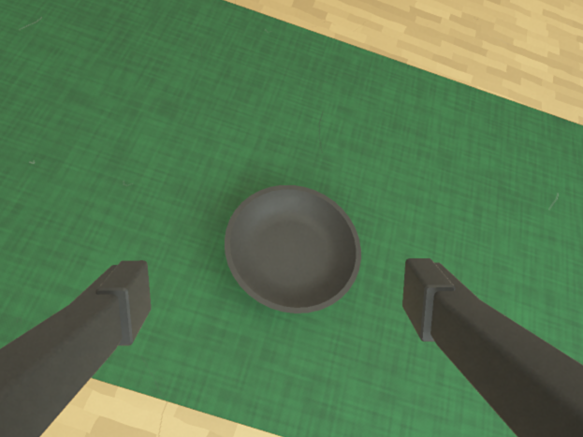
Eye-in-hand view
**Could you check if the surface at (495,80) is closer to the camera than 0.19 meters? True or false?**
False

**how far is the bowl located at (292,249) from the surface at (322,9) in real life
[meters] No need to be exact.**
About 0.21 meters, straight-line.

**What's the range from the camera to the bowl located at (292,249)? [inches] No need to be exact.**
11 inches or so.

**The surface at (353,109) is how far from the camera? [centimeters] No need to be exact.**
Its depth is about 34 centimeters.

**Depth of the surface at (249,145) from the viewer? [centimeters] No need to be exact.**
Close to 31 centimeters.

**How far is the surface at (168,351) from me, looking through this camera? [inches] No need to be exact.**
Close to 10 inches.

